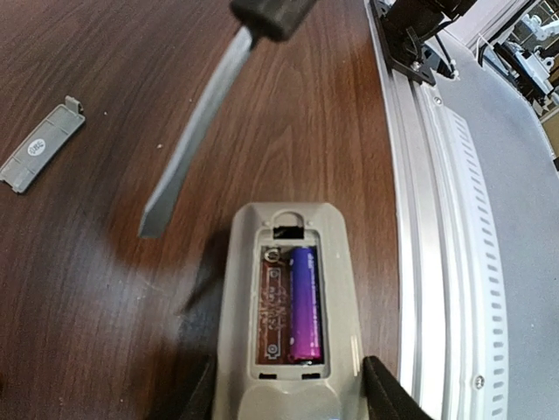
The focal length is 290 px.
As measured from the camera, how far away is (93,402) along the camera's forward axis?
0.089m

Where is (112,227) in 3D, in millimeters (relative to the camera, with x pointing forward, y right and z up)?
(122, -82, -4)

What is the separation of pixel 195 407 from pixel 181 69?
192 mm

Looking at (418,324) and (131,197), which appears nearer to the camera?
(131,197)

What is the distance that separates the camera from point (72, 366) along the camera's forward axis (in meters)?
0.091

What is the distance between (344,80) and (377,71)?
0.059 metres

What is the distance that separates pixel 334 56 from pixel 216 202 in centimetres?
19.2

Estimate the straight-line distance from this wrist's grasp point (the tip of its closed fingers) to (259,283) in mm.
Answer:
33

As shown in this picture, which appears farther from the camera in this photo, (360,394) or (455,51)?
(455,51)

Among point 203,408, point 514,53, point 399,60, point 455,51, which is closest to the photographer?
point 203,408

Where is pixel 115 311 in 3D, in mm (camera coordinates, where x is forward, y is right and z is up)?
(109, -74, -40)

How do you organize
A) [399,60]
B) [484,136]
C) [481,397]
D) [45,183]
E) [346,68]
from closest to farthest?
[45,183] → [481,397] → [346,68] → [399,60] → [484,136]

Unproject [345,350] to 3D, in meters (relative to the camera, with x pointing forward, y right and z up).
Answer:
(0.084, 0.018, -0.041)

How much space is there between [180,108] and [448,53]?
46.0 centimetres

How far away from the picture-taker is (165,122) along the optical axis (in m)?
0.153

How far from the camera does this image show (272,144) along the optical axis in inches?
6.88

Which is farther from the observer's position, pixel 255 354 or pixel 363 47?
pixel 363 47

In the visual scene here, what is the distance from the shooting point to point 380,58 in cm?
28.0

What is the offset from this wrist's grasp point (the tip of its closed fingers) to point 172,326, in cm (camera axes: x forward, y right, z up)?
(2.3, -5.1, 0.6)

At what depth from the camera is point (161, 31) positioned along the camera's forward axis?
182 millimetres

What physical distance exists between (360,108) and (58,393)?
26.7 centimetres

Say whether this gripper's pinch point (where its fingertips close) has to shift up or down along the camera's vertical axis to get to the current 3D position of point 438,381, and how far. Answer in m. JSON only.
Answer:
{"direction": "down", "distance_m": 0.051}

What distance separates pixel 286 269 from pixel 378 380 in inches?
2.03

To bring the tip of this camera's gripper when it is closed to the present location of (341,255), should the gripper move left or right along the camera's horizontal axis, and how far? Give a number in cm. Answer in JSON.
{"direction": "right", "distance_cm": 1.9}

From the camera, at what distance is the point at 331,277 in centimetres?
10.1

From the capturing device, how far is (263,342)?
0.088m

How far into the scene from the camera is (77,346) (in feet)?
0.314
